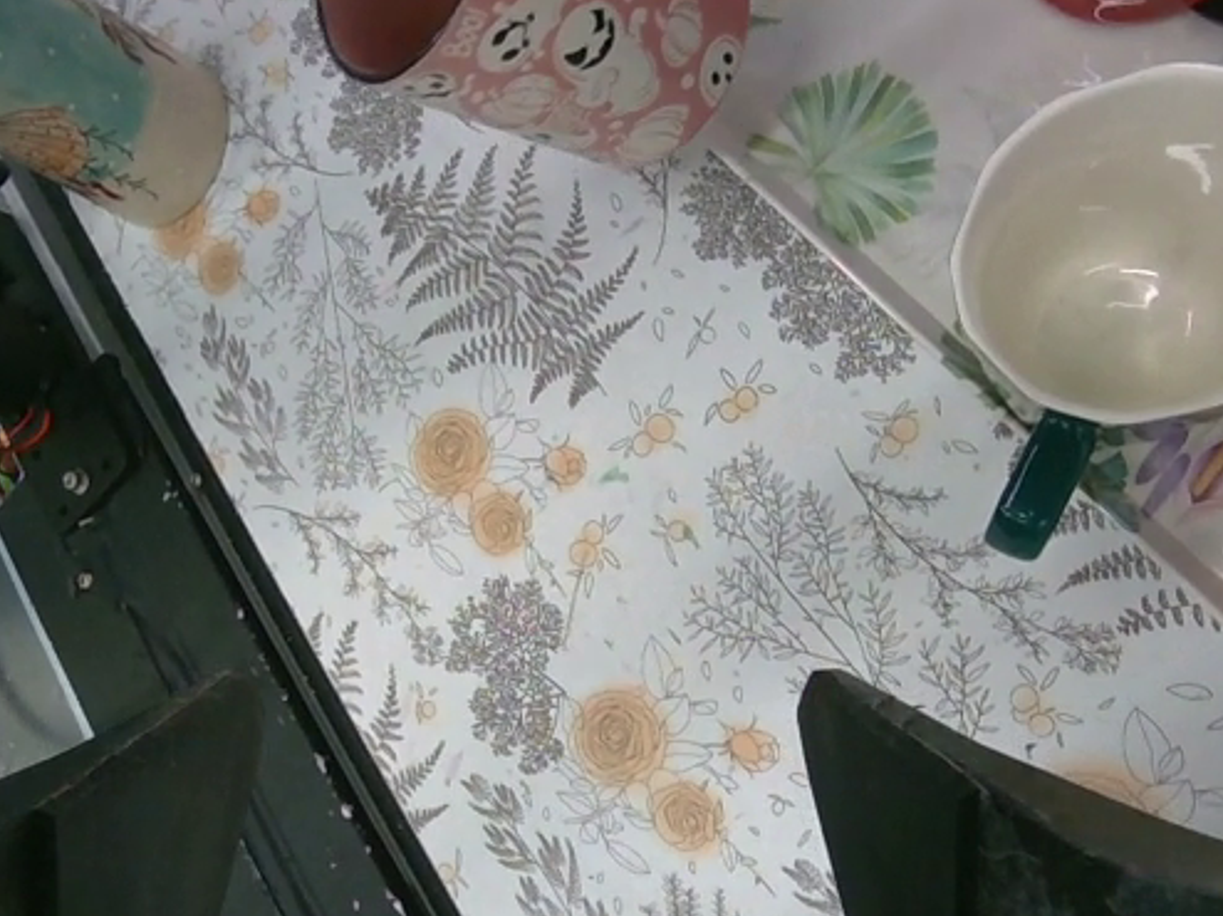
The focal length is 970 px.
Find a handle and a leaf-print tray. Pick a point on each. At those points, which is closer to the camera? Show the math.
Handle: pixel (1055, 456), depth ~ 24.6 cm
Leaf-print tray: pixel (862, 117), depth ~ 36.3 cm
Comparison: 24.6 < 36.3
Closer: handle
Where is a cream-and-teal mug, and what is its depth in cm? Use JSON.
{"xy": [75, 92], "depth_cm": 43.2}
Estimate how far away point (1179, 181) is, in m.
0.229
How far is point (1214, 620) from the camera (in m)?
0.316
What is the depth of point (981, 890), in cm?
9.0
